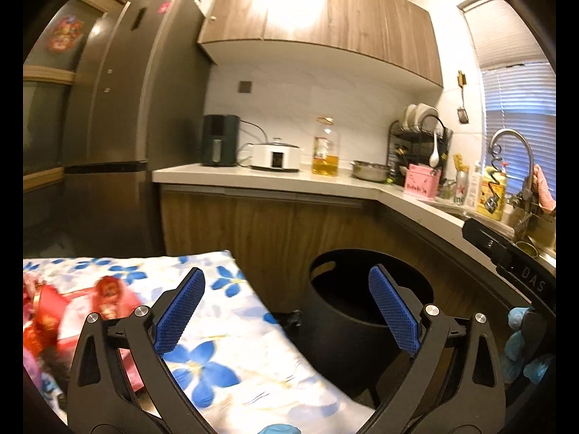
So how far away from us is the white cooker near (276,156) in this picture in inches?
Close to 38.6 inches.

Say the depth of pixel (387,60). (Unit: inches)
It's about 31.8 inches away.

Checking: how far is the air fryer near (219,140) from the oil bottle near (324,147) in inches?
Estimated: 22.5 inches.

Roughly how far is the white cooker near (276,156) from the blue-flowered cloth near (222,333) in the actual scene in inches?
About 34.0 inches.

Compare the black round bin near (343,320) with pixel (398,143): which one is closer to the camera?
The black round bin near (343,320) is closest.

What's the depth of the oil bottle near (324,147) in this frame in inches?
42.2 inches, roughly.

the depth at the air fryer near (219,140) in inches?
Looks like 39.2 inches.

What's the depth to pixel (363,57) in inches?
Looks like 33.1 inches.

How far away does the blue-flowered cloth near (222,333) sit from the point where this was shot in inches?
About 9.7 inches from the camera.

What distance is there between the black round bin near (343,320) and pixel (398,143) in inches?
~56.2 inches

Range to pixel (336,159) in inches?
About 43.5 inches.

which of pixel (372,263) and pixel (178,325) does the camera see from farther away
Farther: pixel (372,263)

